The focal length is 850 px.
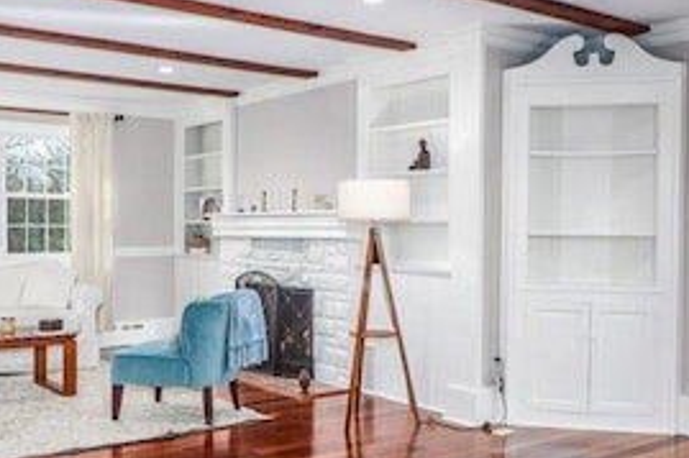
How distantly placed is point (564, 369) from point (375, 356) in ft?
4.95

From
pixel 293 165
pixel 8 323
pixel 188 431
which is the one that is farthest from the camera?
pixel 293 165

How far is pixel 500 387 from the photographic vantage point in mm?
5481

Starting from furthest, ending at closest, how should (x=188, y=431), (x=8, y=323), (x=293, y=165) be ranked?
1. (x=293, y=165)
2. (x=8, y=323)
3. (x=188, y=431)

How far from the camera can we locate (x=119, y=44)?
588cm

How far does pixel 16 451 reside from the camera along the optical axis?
14.7ft

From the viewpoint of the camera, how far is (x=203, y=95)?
806cm

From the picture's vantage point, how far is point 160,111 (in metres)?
8.80

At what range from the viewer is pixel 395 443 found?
489 cm

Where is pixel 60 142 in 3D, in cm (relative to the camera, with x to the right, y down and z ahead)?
(-280, -85, 835)

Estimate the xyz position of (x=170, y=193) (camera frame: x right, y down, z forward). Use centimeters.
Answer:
(-185, -37, 900)

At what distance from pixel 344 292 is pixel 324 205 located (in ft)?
2.53

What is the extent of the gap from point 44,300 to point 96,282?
3.18 feet

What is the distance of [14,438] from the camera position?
4.72 metres

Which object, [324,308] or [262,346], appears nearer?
[262,346]

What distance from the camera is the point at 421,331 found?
19.8 feet

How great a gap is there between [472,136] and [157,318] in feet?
15.4

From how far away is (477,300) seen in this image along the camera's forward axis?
17.9 ft

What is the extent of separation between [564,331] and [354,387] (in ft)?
4.54

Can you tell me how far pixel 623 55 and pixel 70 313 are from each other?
4627 mm

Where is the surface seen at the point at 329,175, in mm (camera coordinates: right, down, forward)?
(-129, -432, 6941)

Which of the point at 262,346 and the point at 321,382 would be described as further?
the point at 321,382

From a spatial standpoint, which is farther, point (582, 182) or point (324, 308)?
point (324, 308)
